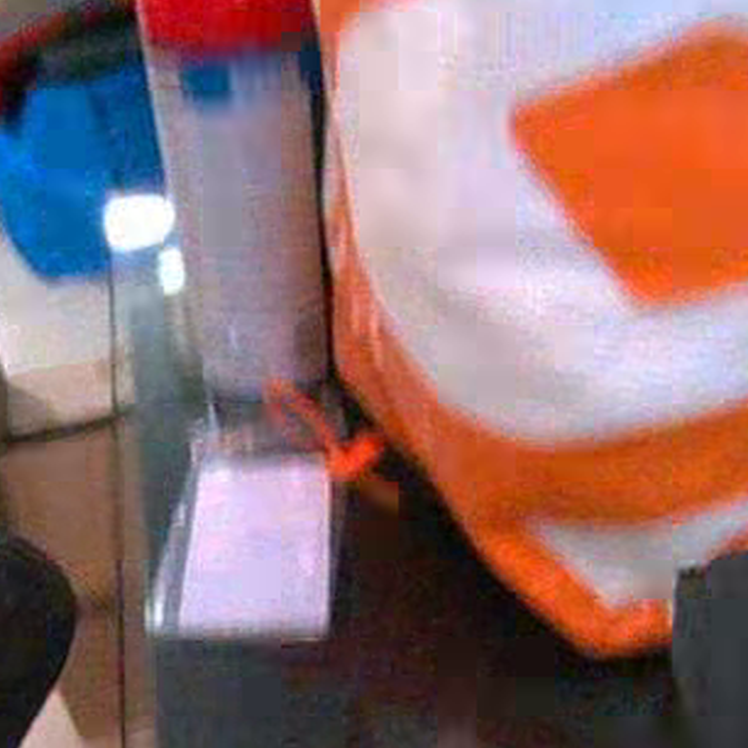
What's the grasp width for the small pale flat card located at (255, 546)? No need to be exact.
Approximately 0.05 m.

